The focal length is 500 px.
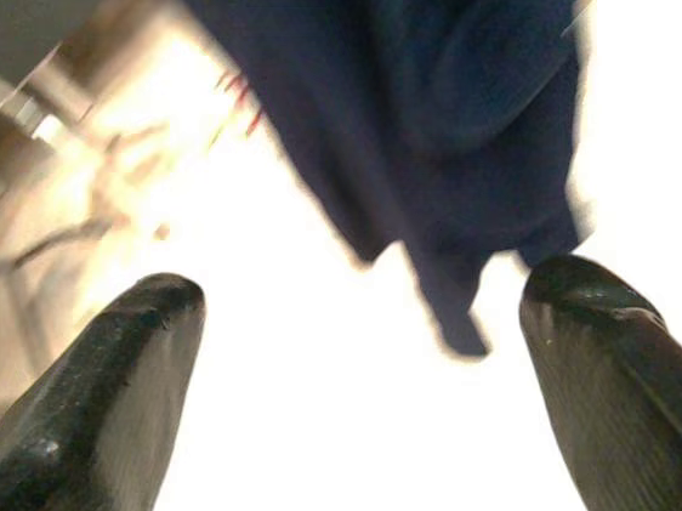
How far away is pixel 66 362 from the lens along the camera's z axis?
0.064 meters

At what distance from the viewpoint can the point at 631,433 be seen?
0.212ft

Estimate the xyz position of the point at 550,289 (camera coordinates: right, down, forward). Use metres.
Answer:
(0.038, 0.006, 0.090)

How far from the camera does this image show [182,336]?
3.35 inches

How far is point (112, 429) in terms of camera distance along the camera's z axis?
60 mm

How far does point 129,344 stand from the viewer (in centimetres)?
6.8

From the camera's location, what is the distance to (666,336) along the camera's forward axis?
2.72 inches

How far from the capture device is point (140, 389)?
6.7 centimetres

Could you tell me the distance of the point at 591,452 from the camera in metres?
0.074

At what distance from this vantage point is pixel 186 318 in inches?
3.39

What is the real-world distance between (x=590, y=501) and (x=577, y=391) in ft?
0.054

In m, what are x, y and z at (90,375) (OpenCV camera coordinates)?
(-0.032, 0.015, 0.062)

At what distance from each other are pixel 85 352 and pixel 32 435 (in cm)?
1.3

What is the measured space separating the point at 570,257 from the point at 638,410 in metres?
0.036

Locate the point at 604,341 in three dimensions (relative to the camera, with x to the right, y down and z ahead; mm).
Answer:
(38, 12, 71)

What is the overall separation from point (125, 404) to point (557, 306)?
0.071 meters
